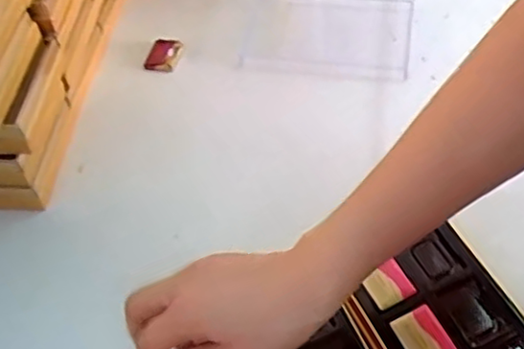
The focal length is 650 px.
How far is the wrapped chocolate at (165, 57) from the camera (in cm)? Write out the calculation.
Edges: (144, 68), (182, 43)
Real size ≈ 4.7 cm
Size in the image = sqrt((182 - 144)^2 + (68 - 43)^2) = 45 px
Depth = focal length * real size / size in the image = 650 * 4.7 / 45 = 67.9 cm
